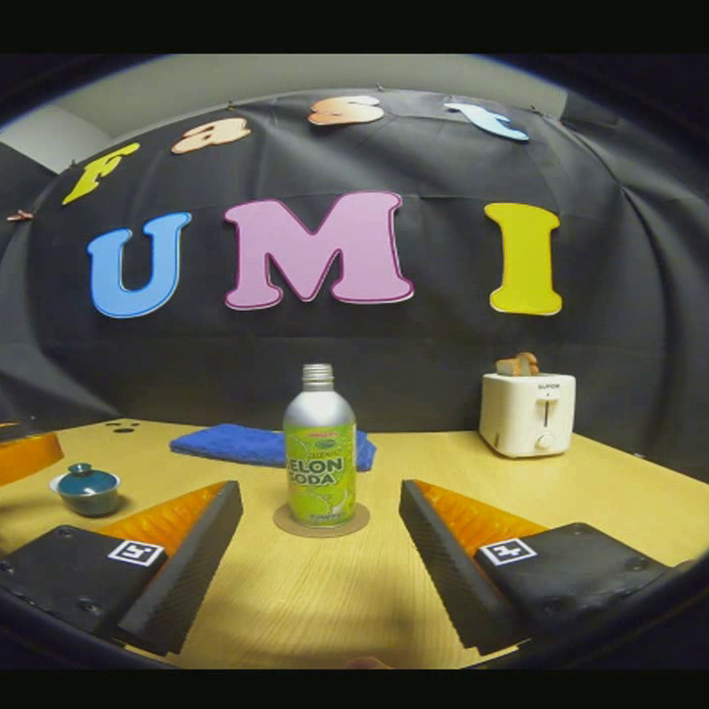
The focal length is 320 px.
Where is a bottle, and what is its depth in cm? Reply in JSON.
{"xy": [319, 455], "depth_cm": 26.7}
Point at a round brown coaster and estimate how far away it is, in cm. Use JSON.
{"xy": [323, 531], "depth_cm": 26.5}
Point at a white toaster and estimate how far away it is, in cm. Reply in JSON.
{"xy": [527, 412], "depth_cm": 40.3}
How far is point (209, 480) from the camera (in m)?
0.402
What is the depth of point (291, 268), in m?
0.584
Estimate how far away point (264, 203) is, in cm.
56.6
